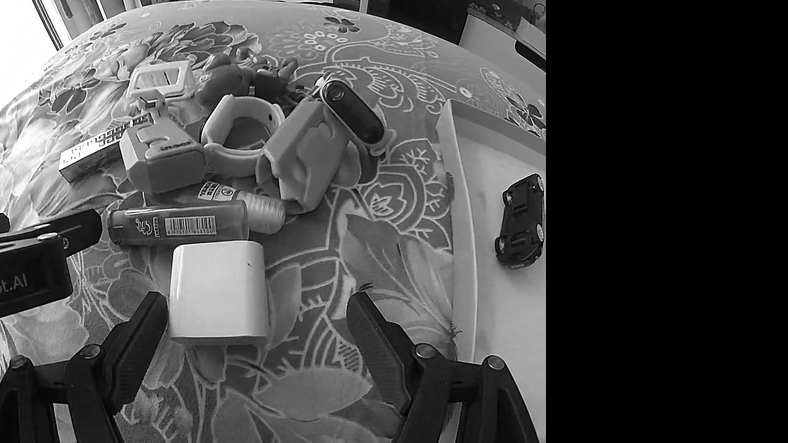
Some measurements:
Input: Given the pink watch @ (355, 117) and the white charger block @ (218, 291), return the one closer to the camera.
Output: the white charger block
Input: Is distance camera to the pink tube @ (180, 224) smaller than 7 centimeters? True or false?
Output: false
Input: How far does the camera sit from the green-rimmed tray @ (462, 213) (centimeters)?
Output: about 12.1 centimeters
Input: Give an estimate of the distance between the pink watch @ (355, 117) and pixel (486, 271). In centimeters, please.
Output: about 12.1 centimeters
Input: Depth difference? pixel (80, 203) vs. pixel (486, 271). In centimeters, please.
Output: about 2.8 centimeters
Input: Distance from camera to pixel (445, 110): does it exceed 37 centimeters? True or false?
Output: false
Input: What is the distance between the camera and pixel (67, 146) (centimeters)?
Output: about 18.3 centimeters
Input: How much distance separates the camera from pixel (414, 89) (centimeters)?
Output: about 20.4 centimeters
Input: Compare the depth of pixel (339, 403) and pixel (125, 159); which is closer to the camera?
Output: pixel (339, 403)
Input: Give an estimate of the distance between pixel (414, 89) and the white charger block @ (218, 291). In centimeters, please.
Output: about 23.2 centimeters
